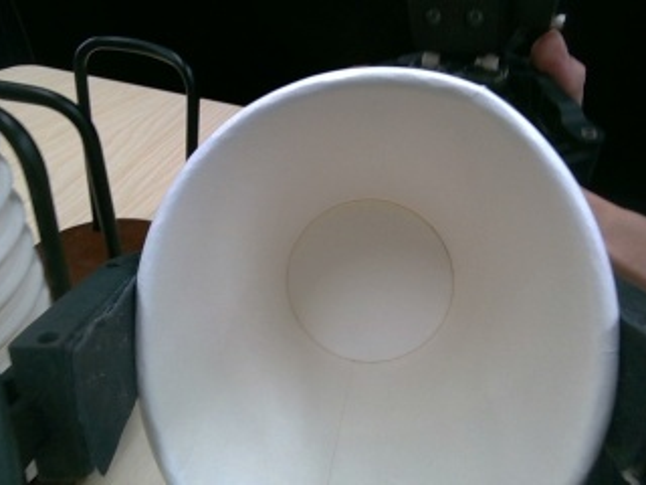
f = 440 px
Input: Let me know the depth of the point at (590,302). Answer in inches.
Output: ~2.7 inches
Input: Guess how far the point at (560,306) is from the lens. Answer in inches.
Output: ~2.9 inches
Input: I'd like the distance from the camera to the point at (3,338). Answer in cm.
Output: ~12.4 centimeters
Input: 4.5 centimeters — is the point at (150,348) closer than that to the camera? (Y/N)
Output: N
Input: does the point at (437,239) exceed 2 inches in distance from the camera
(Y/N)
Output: Y
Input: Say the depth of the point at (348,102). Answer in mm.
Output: ~72 millimeters
